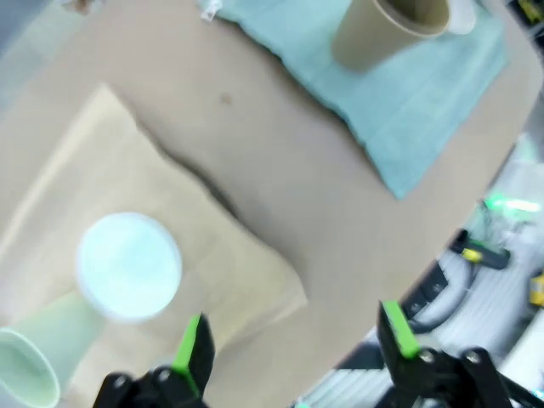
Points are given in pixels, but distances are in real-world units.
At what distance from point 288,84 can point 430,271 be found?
0.454 meters

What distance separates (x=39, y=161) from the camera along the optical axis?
1.062ft

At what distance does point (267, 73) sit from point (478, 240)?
22.70 inches

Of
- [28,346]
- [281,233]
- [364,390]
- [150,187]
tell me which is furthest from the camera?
[364,390]

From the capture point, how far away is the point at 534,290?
60.7cm

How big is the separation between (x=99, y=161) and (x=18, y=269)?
8.08 inches

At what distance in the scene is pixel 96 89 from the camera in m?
0.327

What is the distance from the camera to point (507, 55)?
0.404 meters

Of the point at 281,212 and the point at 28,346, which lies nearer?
the point at 28,346

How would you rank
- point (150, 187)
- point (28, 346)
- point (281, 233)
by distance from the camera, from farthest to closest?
point (281, 233) > point (150, 187) > point (28, 346)

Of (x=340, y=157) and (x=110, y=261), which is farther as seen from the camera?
(x=340, y=157)

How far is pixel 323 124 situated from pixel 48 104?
0.366 metres

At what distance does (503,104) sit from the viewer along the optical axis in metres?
0.409

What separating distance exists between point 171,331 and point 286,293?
0.514ft

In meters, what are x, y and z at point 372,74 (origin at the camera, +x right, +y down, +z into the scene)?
(0.133, -0.178, 0.367)

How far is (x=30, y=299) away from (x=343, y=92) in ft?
1.689

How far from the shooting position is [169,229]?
347 mm

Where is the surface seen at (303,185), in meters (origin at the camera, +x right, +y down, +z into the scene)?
(0.038, -0.028, 0.374)

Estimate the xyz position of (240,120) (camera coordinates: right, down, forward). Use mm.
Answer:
(-38, -106, 356)

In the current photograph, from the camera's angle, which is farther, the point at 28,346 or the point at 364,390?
the point at 364,390

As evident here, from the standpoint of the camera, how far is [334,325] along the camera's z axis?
39.7 centimetres

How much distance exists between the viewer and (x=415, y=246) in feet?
1.324

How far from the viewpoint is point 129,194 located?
337 millimetres
